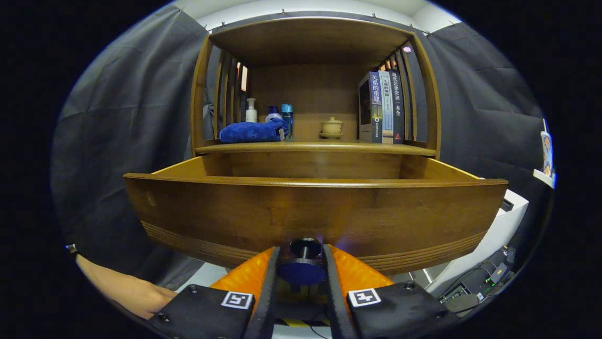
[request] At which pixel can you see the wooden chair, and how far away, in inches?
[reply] No wooden chair visible.
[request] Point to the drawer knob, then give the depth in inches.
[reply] (302, 272), 4.1 inches
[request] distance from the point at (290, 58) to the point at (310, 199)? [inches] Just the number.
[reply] 27.5
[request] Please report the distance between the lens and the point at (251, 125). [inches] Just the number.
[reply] 18.6
